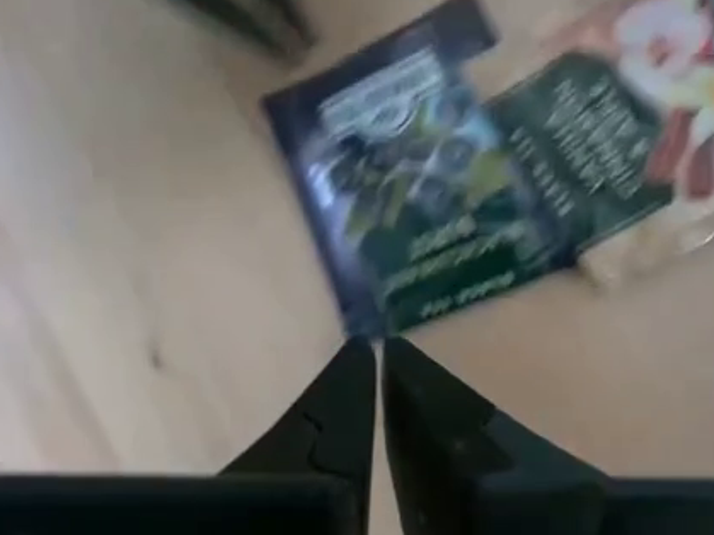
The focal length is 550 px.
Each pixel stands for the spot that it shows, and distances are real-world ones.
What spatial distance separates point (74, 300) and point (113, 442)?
0.048m

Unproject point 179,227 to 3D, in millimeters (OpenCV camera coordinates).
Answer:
(-55, -12, 168)

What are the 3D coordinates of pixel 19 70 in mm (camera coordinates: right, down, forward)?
(-118, -69, 188)

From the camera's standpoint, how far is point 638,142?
137mm

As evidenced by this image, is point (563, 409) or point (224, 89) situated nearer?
point (563, 409)

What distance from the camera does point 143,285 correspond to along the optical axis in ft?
0.560

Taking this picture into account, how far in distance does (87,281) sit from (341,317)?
0.286 feet

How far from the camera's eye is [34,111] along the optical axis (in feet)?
0.607

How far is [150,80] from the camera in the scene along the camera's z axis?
6.82 inches

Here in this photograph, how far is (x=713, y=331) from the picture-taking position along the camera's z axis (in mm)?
131

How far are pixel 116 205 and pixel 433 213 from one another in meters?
0.101

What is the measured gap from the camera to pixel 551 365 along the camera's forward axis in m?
0.140

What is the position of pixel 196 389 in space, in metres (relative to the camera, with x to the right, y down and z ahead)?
(-0.049, 0.037, 0.165)

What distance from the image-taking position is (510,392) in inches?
5.58

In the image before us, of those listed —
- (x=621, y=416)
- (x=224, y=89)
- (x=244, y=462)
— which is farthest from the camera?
(x=224, y=89)

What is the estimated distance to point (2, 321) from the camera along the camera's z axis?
0.607 feet

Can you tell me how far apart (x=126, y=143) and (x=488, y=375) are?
0.429ft

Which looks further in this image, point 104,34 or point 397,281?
point 104,34

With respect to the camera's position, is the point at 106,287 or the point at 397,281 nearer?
the point at 397,281

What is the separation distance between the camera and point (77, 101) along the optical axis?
7.11 inches

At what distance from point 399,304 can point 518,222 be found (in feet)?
0.122

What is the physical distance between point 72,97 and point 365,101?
10.2 centimetres

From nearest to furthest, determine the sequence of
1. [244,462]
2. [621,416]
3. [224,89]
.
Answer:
[244,462]
[621,416]
[224,89]
